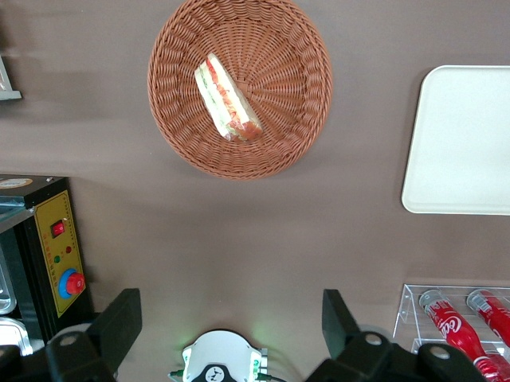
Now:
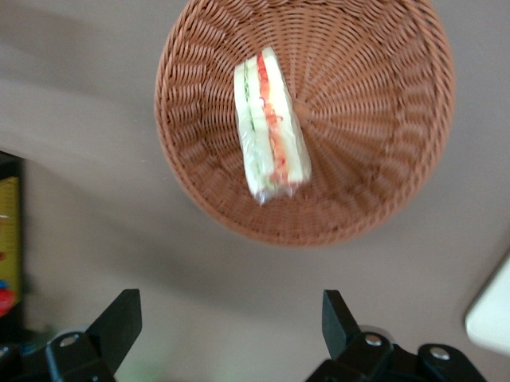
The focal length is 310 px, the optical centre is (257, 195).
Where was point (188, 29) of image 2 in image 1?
[159, 56]
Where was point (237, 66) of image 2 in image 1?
[195, 70]
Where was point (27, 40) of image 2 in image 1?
[56, 94]
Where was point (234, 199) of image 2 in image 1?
[219, 157]
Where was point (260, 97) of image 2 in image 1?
[213, 83]
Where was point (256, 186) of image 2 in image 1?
[224, 132]
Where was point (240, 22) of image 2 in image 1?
[189, 43]
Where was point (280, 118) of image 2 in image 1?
[228, 90]
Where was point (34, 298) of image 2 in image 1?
[96, 285]
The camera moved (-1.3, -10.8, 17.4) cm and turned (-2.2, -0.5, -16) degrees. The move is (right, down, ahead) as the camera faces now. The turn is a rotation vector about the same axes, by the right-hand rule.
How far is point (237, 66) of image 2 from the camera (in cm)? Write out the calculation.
In image 1: (195, 70)
Lens distortion: small
With the camera's turn undone = (195, 70) rotated by (2.2, 0.5, 16) degrees = (236, 44)
Parallax in y = 44 - 66 = -22 px
Pixels from centre = 44 - 195 = -151 px
Depth = (focal length · move down - pixels from centre · move ahead) / parallax = (310 · (-10.8) - (-151) · 17.4) / (-22) = (-3348 - (-2627.4)) / (-22) = -720.6 / (-22) = 32.8 cm
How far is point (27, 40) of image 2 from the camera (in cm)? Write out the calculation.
In image 1: (56, 94)
Lens distortion: small
With the camera's turn undone = (56, 94) rotated by (2.2, 0.5, 16) degrees = (94, 29)
Parallax in x = 94 - 27 = 67 px
Pixels from centre = 94 - 257 = -163 px
Depth = (focal length · move right - pixels from centre · move ahead) / parallax = (310 · (-1.3) - (-163) · 17.4) / 67 = (-403 - (-2836.2)) / 67 = 2433.2 / 67 = 36.3 cm
